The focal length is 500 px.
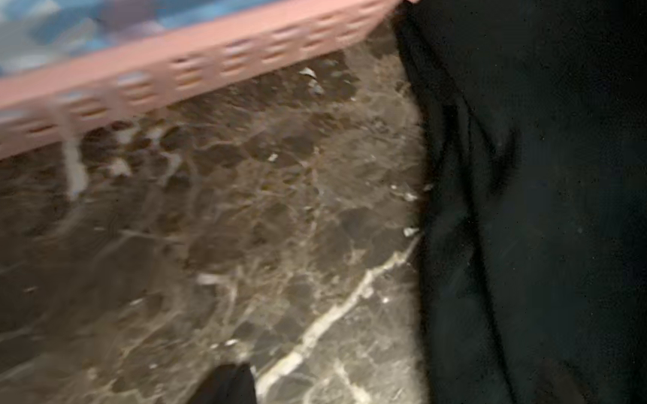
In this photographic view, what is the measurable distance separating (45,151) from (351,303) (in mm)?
120

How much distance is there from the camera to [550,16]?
0.723ft

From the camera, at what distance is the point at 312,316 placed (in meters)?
0.204

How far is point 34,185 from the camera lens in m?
0.190

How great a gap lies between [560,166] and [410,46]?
0.083 m

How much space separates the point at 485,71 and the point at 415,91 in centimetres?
3.2

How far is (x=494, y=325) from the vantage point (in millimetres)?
207

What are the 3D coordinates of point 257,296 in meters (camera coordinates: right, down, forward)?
(-0.023, 0.031, 0.201)

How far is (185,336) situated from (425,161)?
109 mm

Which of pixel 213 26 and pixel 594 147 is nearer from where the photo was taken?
pixel 213 26

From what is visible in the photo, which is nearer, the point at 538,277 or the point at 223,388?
the point at 223,388

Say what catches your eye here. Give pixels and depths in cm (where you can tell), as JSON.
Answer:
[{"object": "black shirt", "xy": [585, 88], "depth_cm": 22.0}, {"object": "pink basket", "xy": [231, 60]}]

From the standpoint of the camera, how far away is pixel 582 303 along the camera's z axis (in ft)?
0.698

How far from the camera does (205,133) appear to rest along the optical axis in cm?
20.0

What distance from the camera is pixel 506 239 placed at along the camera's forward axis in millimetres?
207

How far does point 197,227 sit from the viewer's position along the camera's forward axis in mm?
198

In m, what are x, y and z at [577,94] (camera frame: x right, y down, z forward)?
(0.119, -0.046, 0.219)

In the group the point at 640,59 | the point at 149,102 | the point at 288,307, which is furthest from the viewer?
the point at 640,59
